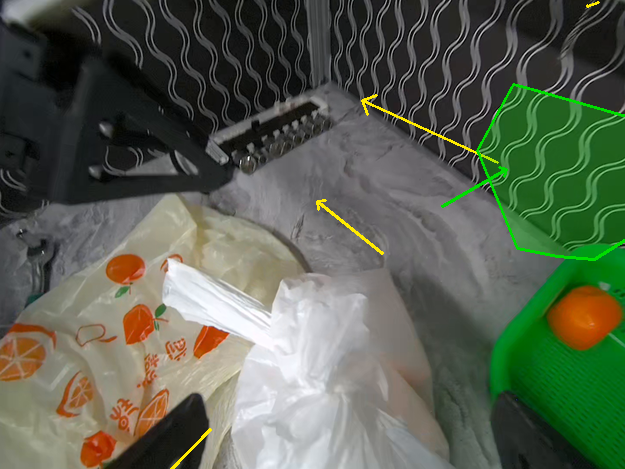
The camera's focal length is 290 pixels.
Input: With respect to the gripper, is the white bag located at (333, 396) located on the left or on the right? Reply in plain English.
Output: Compared with the jaws, the white bag located at (333, 396) is off to the left.
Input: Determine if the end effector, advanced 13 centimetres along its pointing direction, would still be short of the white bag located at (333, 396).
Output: No.
